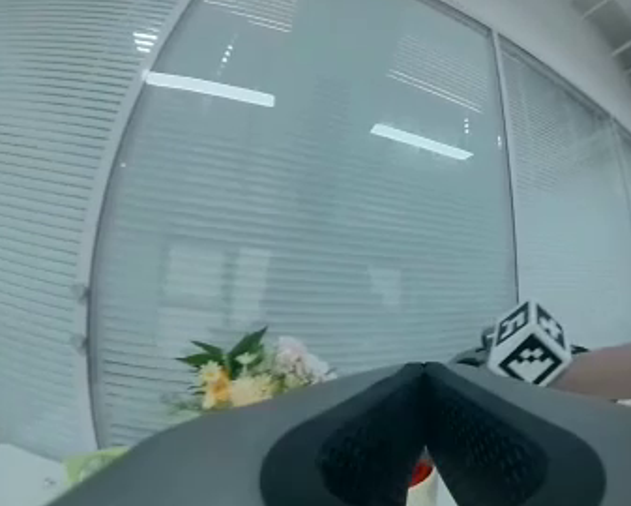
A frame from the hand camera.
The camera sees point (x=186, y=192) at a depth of twenty-four inches.
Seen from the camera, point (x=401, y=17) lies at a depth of thirty inches.
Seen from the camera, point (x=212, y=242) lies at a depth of twenty-four inches.
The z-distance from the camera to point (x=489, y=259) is twenty-eight inches.
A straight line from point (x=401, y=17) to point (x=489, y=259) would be thirty-five inches long.
